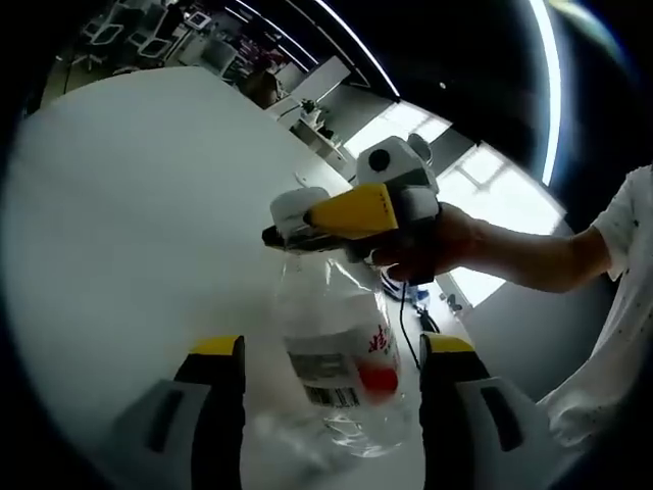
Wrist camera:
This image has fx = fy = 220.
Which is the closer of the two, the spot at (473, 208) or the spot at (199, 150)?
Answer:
spot at (199, 150)
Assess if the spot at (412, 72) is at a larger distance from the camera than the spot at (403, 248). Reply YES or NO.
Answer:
YES
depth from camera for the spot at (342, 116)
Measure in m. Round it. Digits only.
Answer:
5.1
